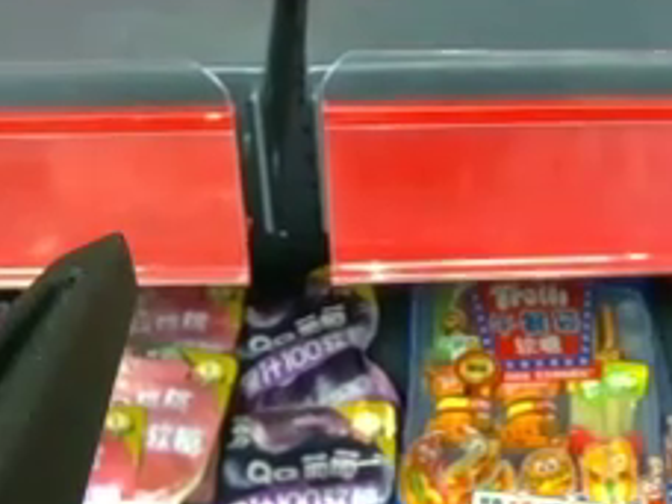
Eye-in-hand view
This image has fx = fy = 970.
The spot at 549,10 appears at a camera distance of 0.23 m.
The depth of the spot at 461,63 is 0.22 m.
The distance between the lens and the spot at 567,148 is 0.21 m.
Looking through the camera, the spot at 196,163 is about 0.21 m away.
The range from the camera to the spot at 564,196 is 0.21 m.
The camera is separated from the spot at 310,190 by 0.22 m.
